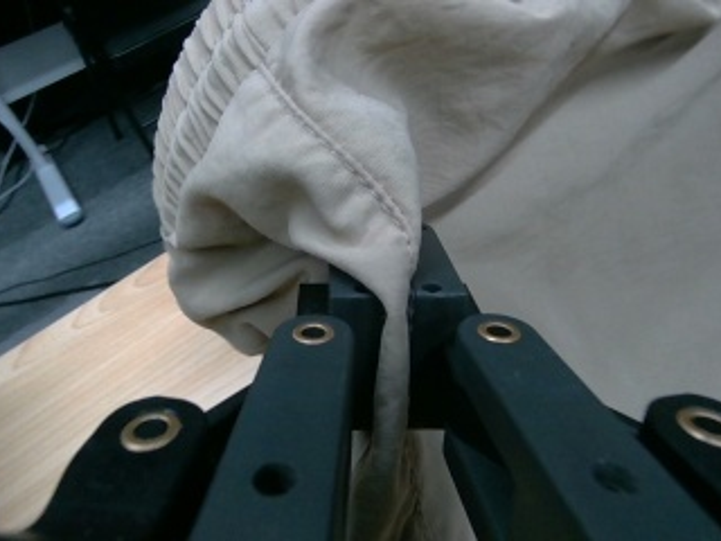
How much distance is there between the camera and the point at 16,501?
0.25 m

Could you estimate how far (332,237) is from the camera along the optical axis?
97mm

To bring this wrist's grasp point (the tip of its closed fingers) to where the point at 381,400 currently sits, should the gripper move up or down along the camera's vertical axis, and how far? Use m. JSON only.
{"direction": "down", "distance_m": 0.021}

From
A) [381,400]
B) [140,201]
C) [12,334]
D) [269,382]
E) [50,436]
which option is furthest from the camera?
[140,201]

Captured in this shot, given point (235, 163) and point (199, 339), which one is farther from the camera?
point (199, 339)

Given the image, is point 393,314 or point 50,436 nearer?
point 393,314

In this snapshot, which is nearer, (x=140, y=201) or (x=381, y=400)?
(x=381, y=400)

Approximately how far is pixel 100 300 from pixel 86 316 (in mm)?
14

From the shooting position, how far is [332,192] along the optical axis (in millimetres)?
93

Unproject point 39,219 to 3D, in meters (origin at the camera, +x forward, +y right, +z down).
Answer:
(1.515, -1.026, -0.162)

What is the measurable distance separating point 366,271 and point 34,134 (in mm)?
2022

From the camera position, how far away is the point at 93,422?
27.3cm

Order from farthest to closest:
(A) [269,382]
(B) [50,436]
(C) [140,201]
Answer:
1. (C) [140,201]
2. (B) [50,436]
3. (A) [269,382]

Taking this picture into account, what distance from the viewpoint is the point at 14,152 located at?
172.2 centimetres

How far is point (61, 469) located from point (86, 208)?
4.860 ft

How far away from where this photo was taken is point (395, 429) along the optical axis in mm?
88

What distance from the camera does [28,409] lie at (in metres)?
0.28

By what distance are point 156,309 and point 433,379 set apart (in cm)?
27.6

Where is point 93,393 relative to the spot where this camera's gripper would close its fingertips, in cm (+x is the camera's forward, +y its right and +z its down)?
(17.4, -16.6, 7.1)

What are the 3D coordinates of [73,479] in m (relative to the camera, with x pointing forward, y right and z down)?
(0.051, -0.031, 0.023)

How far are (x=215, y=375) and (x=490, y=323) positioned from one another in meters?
0.23

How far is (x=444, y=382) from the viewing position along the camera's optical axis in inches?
3.49

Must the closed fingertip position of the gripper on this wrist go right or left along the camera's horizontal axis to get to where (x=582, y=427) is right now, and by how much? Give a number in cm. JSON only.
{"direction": "right", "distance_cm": 2.0}

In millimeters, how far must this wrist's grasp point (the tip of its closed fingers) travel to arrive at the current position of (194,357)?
216

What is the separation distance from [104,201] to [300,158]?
165.9 cm

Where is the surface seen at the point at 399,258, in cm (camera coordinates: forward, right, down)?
(9.2, 0.7, -0.2)

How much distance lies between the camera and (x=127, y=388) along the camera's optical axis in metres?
0.28
